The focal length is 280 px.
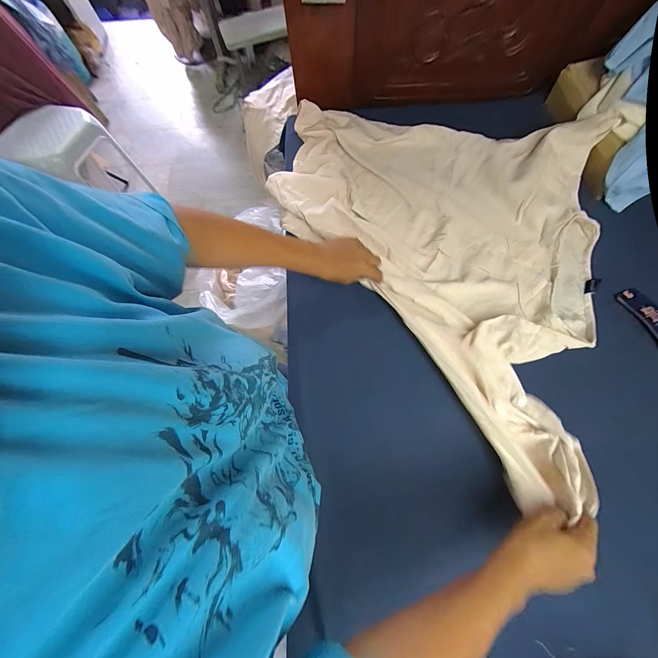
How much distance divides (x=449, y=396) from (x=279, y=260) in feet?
1.15

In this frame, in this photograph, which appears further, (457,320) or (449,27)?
(449,27)

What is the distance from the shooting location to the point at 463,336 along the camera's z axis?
451 mm

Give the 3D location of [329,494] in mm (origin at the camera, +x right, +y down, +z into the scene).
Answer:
(1, 267, 448)

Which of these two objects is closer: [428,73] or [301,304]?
[301,304]

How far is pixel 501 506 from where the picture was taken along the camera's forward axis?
387mm

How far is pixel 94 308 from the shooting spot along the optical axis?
16.1 cm

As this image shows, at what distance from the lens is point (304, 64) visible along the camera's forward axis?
629 mm

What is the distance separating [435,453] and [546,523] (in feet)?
0.54

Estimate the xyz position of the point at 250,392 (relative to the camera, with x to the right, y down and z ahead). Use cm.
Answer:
(-7.3, 5.8, 25.6)

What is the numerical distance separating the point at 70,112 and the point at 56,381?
1.59 m

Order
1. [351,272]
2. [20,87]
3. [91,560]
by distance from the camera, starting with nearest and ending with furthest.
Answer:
[91,560]
[351,272]
[20,87]

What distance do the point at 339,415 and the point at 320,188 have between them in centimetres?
43.8

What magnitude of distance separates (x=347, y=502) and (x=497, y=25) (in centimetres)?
90.1

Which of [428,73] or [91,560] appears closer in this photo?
[91,560]

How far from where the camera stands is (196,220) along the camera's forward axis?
0.33 metres

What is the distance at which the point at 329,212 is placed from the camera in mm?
518

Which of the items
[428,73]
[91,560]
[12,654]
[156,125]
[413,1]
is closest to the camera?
[12,654]

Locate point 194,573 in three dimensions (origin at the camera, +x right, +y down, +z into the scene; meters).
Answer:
(-0.071, 0.129, 0.147)

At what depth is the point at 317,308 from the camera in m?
0.50

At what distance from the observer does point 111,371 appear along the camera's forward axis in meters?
0.15

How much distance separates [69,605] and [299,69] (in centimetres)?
86.0

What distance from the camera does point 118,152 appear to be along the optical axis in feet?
3.95
